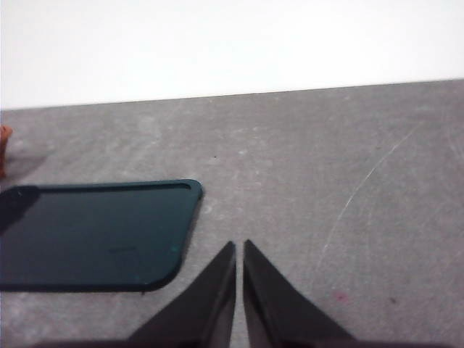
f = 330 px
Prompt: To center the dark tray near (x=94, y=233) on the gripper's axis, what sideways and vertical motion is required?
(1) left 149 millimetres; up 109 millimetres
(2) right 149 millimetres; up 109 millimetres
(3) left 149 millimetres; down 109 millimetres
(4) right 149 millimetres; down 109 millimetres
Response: (3)

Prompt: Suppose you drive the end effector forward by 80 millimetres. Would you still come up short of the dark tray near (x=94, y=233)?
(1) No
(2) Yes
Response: (2)

